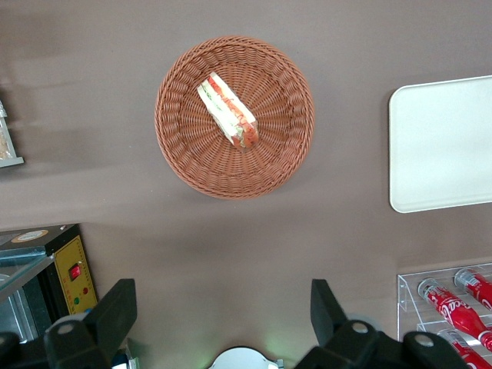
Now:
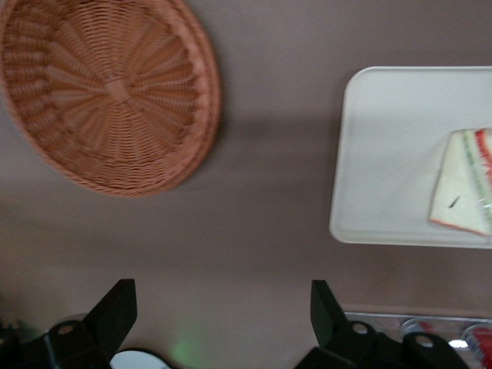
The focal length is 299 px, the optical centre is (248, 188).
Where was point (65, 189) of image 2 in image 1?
[182, 206]
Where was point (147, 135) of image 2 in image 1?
[253, 152]
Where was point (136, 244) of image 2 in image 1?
[239, 245]
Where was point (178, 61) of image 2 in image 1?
[277, 97]
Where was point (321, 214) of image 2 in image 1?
[382, 195]
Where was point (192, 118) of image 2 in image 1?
[288, 135]
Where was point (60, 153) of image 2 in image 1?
[192, 173]
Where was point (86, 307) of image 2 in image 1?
[192, 314]
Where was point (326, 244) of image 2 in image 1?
[388, 219]
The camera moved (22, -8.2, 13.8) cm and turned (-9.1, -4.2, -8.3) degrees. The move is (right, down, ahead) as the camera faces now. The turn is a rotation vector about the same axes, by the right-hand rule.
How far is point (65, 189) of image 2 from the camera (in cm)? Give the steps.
Same point in image 1: (182, 206)
Lens distortion: small
Corrected for the turn = (182, 206) rotated by (9.1, 4.2, 8.3) degrees = (206, 151)
Shift in x = 206 - 65 = 141 px
Pixels from centre = 206 - 248 = -42 px
Depth = (focal length * move right - pixels from centre * move ahead) / shift = (299 * 22 - (-42) * 13.8) / 141 = (6578 - (-579.6)) / 141 = 7157.6 / 141 = 50.8 cm
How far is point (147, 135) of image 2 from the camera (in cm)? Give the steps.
Same point in image 1: (253, 152)
Lens distortion: small
Corrected for the turn = (253, 152) rotated by (9.1, 4.2, 8.3) degrees = (284, 105)
Shift in x = 284 - 147 = 137 px
Pixels from centre = 284 - 248 = 36 px
Depth = (focal length * move right - pixels from centre * move ahead) / shift = (299 * 22 - 36 * 13.8) / 137 = (6578 - 496.8) / 137 = 6081.2 / 137 = 44.4 cm
